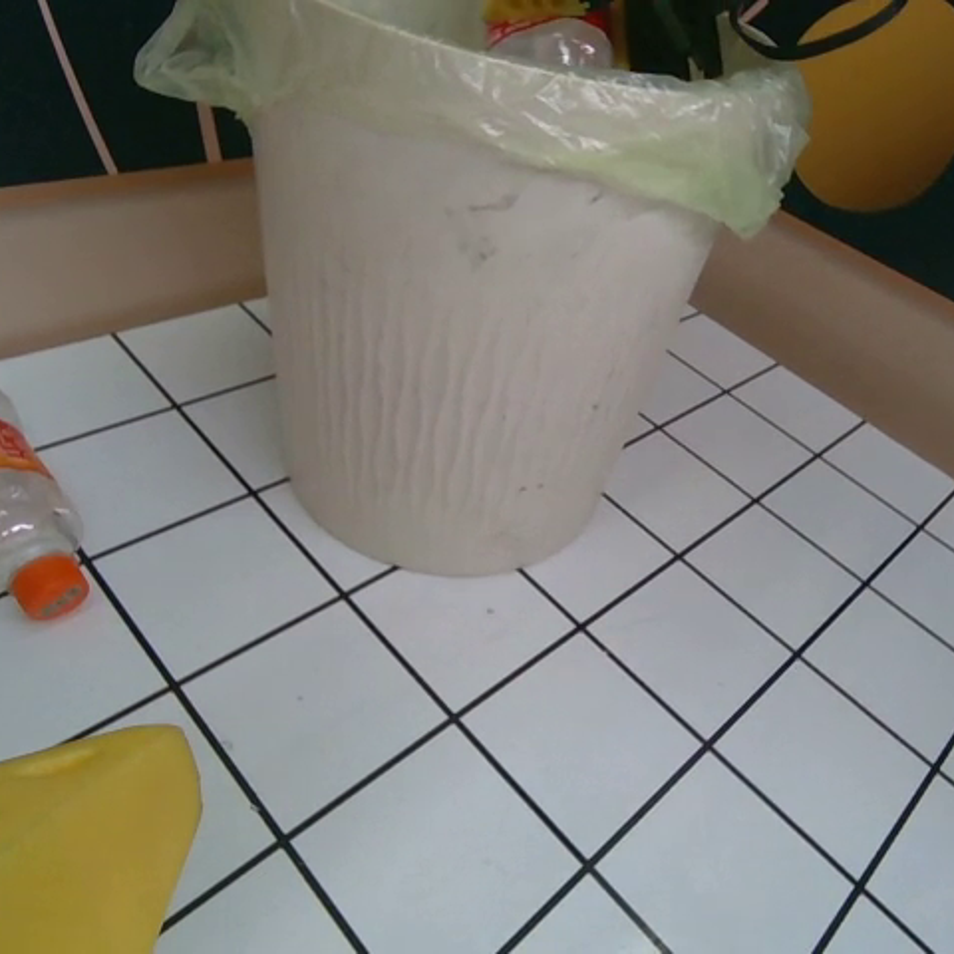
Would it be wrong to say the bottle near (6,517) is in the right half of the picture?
yes
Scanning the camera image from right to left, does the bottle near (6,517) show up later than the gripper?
yes
